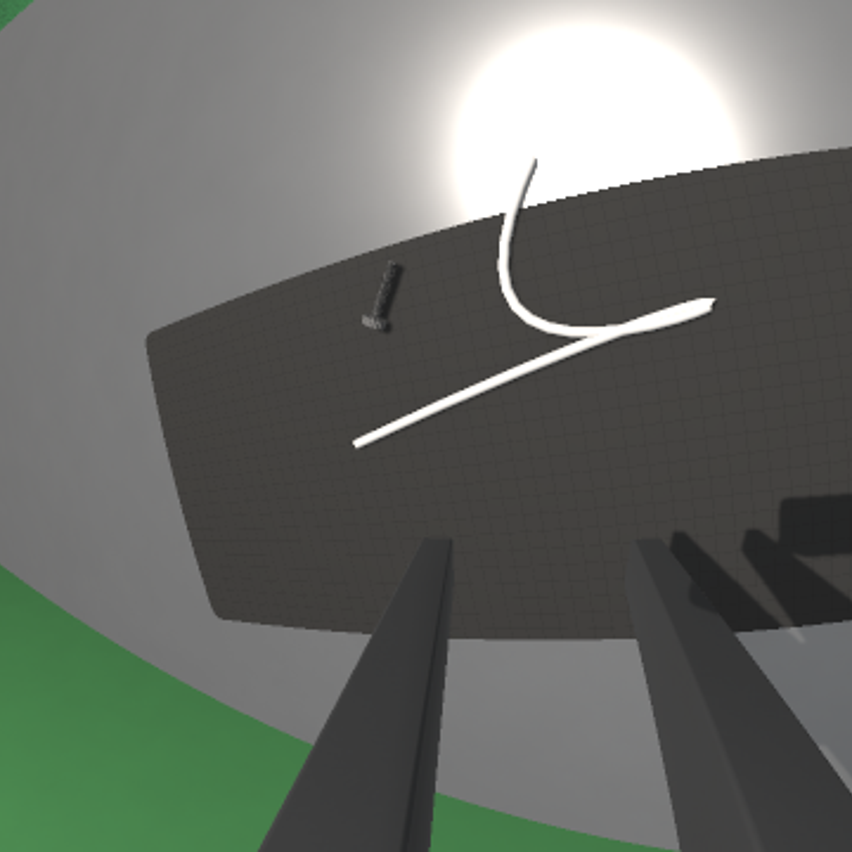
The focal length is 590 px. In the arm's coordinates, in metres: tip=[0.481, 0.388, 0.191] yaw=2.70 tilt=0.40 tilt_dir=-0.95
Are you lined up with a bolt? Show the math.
Bolt: pixel (382, 299)
Where the gripper would land: (644, 409)
Gap right in the image ~ -0.148 m
Gap up in the image ~ 0.054 m
Image right, in the arm's axes = (cos(yaw), sin(yaw)) = (cos(2.70), sin(2.70)) = (-0.904, 0.427)
Image up, in the arm's axes = (-sin(yaw), cos(yaw)) = (-0.427, -0.904)
Move = gap right * image right + gap up * image up = -0.148 * (-0.904, 0.427) + 0.054 * (-0.427, -0.904) = (0.111, -0.112) m
Goal = tip + move = (0.481, 0.388) + (0.111, -0.112) = (0.592, 0.276) m
Length of the move = sqrt(0.111**2 + (-0.112)**2) = 0.158 m
Lined up (within 0.02 m)? 0.158 >= 0.02, so no
